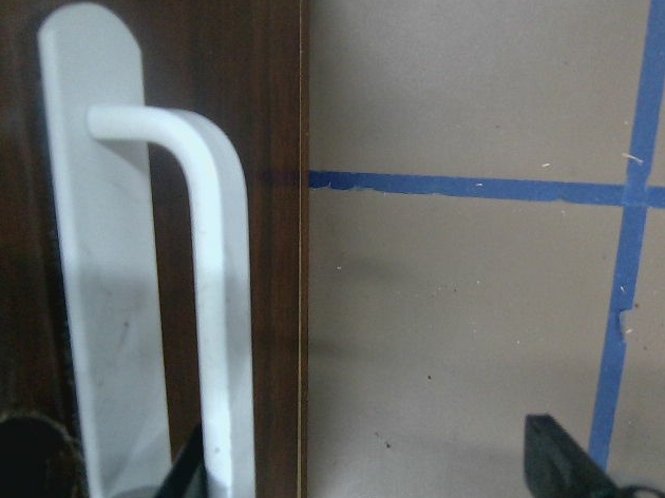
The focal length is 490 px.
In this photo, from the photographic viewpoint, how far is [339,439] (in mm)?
297

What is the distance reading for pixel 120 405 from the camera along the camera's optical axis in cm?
13.5

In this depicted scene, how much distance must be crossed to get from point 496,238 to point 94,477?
19.8 centimetres

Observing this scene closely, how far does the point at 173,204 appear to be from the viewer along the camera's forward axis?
0.151 m

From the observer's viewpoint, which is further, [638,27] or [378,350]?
[378,350]

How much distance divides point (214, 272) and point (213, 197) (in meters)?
0.016

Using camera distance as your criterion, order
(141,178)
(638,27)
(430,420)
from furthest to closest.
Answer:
(430,420), (638,27), (141,178)

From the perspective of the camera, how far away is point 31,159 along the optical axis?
0.109 metres

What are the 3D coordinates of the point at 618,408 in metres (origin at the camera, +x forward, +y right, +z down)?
(0.243, 0.144, 0.081)

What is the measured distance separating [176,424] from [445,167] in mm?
170

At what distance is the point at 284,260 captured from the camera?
24.6cm

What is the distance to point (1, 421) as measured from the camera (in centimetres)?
11.0

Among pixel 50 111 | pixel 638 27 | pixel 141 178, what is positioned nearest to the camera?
pixel 50 111

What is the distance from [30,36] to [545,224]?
217 mm

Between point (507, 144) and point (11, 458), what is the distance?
0.224 meters

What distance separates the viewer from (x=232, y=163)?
109 millimetres

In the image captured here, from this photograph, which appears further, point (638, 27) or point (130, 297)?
point (638, 27)

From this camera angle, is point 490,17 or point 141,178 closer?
point 141,178

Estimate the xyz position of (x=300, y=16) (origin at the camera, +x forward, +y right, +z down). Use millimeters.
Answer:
(241, -16, -115)

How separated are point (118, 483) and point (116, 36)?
0.396ft

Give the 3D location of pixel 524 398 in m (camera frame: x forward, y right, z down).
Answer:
(0.257, 0.101, 0.079)

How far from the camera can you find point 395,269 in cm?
26.5

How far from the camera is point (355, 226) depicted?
10.53 inches
